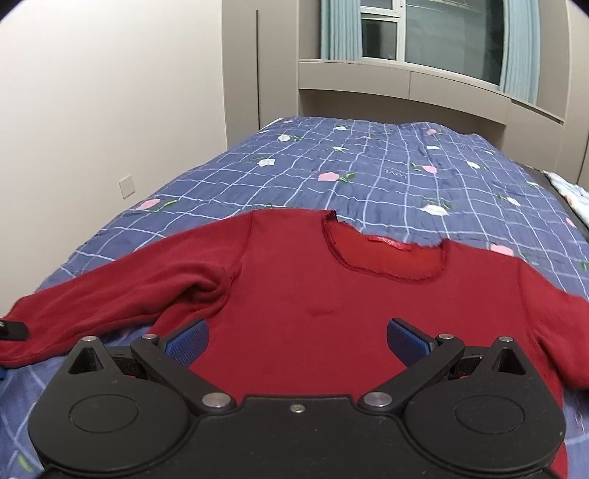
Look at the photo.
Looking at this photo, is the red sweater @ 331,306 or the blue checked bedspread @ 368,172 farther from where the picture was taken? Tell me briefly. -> My answer is the blue checked bedspread.
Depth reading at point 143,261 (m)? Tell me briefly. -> Maybe 0.312m.
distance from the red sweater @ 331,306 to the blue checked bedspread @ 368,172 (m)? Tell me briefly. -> They're about 0.439m apart.
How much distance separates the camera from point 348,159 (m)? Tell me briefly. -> The camera is 0.679m from point 348,159.
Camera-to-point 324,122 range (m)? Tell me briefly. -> That's 1.083m.
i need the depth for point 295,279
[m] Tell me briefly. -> Looks like 0.302m.
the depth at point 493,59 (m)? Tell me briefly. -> It's about 1.466m away.
